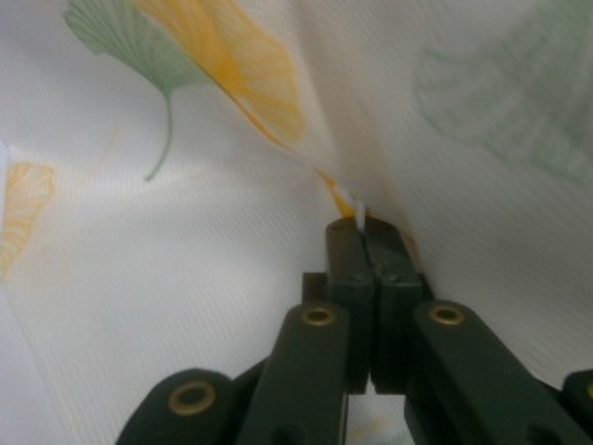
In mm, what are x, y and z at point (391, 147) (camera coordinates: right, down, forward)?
(21, -17, 89)

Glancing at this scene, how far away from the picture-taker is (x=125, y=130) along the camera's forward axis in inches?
6.19

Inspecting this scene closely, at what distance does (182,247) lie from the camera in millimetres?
138

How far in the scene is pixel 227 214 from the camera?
0.453ft

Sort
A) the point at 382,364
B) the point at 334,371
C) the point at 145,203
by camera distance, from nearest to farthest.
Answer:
the point at 334,371
the point at 382,364
the point at 145,203

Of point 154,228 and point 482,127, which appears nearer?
point 482,127

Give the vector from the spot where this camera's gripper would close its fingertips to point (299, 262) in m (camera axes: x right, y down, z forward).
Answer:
(-0.014, 0.006, 0.014)

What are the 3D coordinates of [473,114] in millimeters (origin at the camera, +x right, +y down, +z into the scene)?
(35, -21, 77)

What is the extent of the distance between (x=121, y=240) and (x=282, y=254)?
0.058 metres

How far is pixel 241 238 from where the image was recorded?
13.4cm

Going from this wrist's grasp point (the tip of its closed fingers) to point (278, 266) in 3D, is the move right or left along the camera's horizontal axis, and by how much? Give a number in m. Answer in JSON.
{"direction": "left", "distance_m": 0.021}

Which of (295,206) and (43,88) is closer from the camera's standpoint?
(295,206)

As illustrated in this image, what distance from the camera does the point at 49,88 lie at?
0.160 m

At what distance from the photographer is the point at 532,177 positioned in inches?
2.91

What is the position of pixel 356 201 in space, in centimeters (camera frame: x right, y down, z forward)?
(1.7, -0.6, 10.9)

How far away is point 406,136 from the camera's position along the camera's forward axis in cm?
8.5

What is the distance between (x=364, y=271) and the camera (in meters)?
0.080

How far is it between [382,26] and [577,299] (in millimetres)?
69

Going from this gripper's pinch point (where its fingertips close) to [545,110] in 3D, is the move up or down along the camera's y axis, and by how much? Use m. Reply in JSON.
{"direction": "up", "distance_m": 0.027}

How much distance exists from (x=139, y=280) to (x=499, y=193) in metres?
0.108

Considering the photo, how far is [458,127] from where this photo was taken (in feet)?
0.259

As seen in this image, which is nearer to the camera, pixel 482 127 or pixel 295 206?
pixel 482 127

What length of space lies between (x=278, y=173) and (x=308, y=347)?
7.8 centimetres

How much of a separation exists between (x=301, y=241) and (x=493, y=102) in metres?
0.069

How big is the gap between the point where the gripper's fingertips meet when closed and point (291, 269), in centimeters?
2.4

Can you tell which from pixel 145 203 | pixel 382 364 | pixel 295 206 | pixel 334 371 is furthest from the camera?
pixel 145 203

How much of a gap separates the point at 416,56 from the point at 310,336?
0.191 ft
